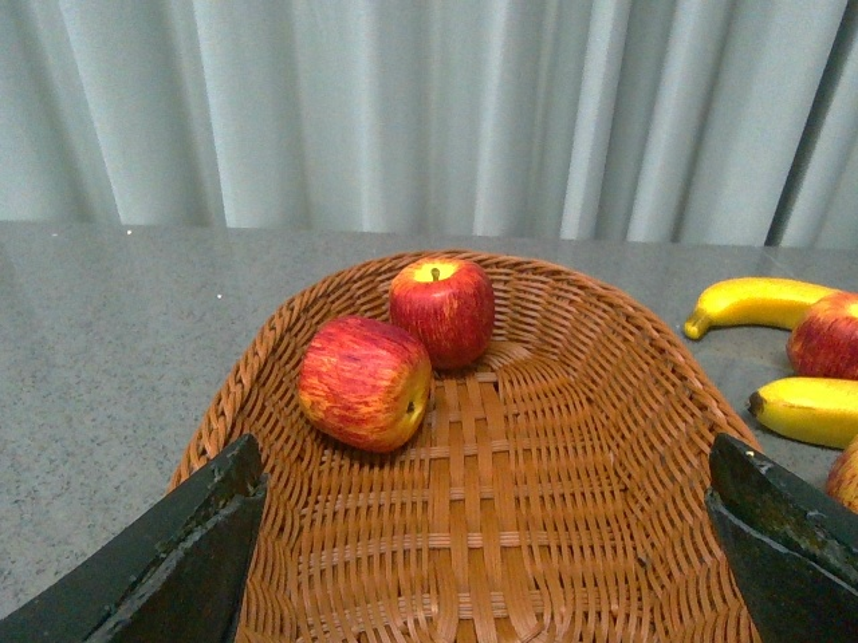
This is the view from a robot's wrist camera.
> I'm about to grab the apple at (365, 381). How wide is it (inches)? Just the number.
2.7
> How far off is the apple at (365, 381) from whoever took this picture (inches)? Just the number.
10.2
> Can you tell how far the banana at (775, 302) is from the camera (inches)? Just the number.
17.1
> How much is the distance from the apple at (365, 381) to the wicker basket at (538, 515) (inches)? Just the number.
4.2
